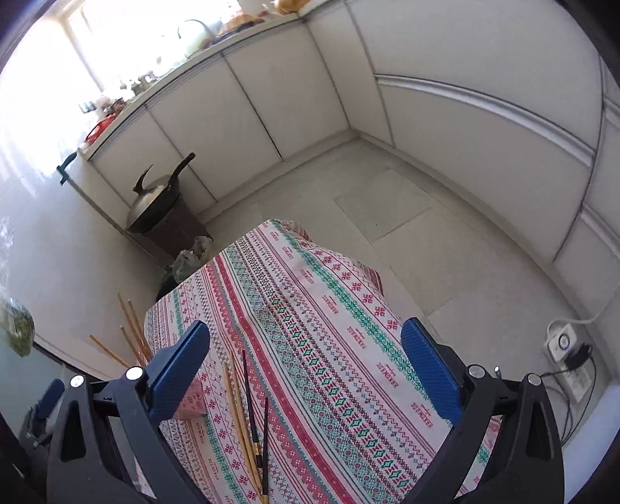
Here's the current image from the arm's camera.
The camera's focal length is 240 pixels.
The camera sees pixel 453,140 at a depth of 0.520 m.
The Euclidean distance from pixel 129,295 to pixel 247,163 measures 0.818 m.
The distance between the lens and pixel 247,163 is 1.098 m.
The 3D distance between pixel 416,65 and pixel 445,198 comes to 0.465 m.
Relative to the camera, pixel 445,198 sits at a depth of 0.724 m.
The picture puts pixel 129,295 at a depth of 0.752 m.
